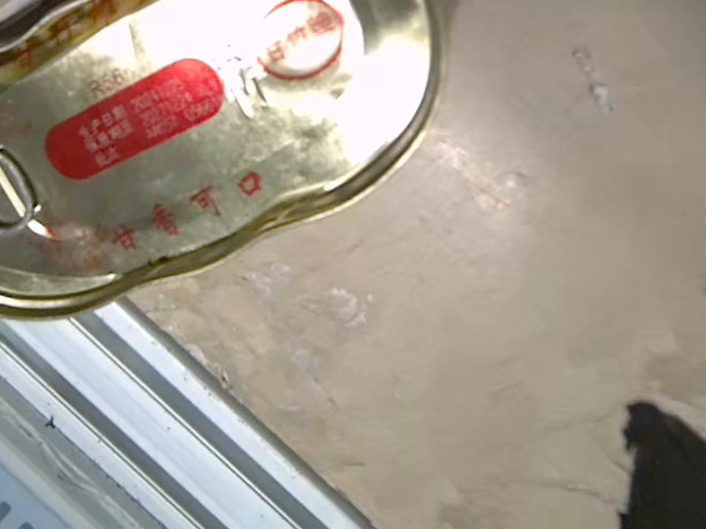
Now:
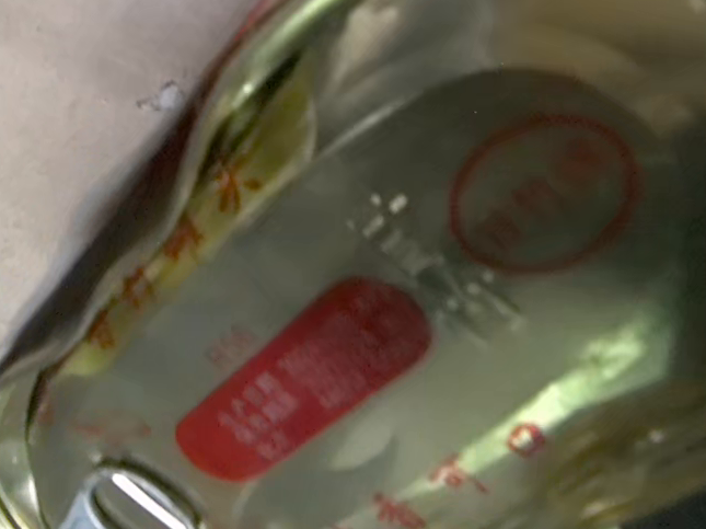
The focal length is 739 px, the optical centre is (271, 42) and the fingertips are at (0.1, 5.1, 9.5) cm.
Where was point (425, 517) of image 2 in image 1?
[179, 227]
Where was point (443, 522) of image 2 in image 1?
[188, 233]
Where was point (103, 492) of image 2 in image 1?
out of view
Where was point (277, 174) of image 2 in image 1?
out of view
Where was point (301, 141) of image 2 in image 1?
out of view
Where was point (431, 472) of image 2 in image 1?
[193, 196]
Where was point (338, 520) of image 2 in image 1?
[126, 220]
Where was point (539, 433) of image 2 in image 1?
[258, 183]
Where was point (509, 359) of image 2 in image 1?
[255, 125]
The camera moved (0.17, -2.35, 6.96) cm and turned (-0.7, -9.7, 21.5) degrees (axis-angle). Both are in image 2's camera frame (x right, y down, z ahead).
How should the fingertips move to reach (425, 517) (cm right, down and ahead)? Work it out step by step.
Match in image 1: (179, 227)
Lens distortion: small
Without the rotation = (179, 227) rotated by (0.7, 9.7, -21.5) degrees = (374, 215)
Shift in y = 215 − 517 = -302 px
Pixels from centre = 215 − 42 = 173 px
Depth = (focal length × move down − pixels from centre × move ahead) / shift = (739 × (-2.35) − 173 × 6.96) / (-302) = (-1736.65 − 1204.08) / (-302) = -2940.73 / (-302) = 9.7 cm
Right of the camera ≈ 2.0 cm
Down from the camera ≈ 5.8 cm
From the fingertips = (right, down, depth) − fingertips = (2.0, 5.8, 9.7) − (0.1, 5.1, 9.5) = (1.9, 0.7, 0.2) cm
Would the fingertips close on that exact spot? yes
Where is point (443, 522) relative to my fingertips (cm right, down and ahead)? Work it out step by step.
Match in image 1: (188, 233)
Lens distortion: small
Without the rotation = (188, 233) rotated by (0.7, 9.7, -21.5) degrees = (385, 218)
Shift in y = 218 − 522 = -304 px
Pixels from centre = 218 − 42 = 176 px
Depth = (focal length × move down − pixels from centre × move ahead) / shift = (739 × (-2.35) − 176 × 6.96) / (-304) = (-1736.65 − 1224.96) / (-304) = -2961.61 / (-304) = 9.7 cm
Right of the camera ≈ 2.3 cm
Down from the camera ≈ 5.9 cm
From the fingertips = (right, down, depth) − fingertips = (2.3, 5.9, 9.7) − (0.1, 5.1, 9.5) = (2.2, 0.8, 0.2) cm
Would the fingertips close on that exact spot? maybe
